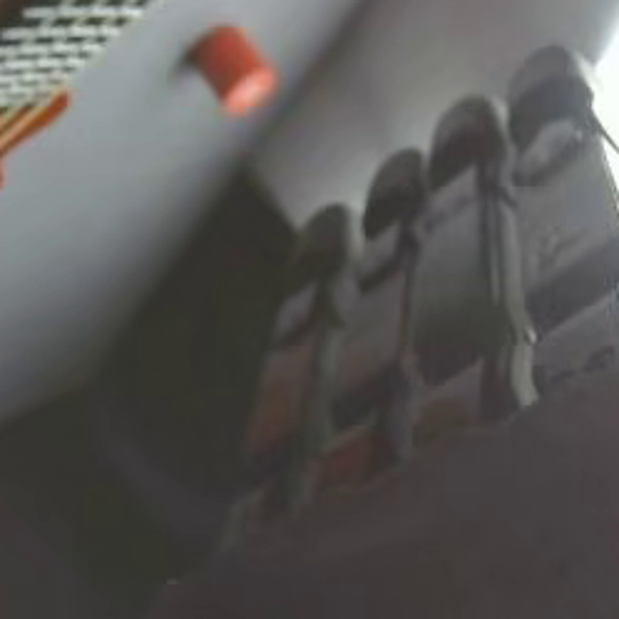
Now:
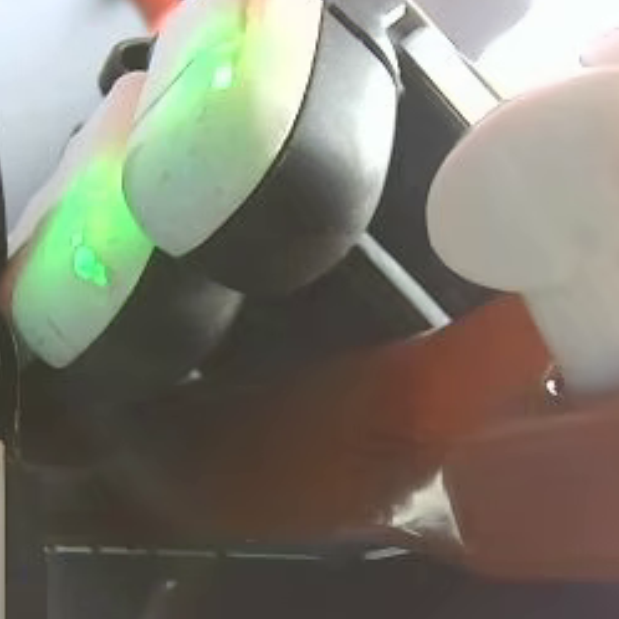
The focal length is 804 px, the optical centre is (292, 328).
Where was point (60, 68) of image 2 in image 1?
[127, 144]
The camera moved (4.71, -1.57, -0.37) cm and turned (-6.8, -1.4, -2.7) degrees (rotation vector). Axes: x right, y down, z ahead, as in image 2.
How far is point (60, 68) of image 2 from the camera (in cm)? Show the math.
Same point in image 1: (127, 144)
Lens distortion: small
Without the rotation = (127, 144) rotated by (6.8, 1.4, 2.7) degrees = (153, 34)
Shift in x = 153 - 60 = 93 px
Pixels from centre = 153 - 292 = -139 px
Depth = (focal length · move right - pixels from centre · move ahead) / shift = (804 · 4.71 - (-139) · (-0.37)) / 93 = (3786.84 - 51.43) / 93 = 3735.41 / 93 = 40.2 cm
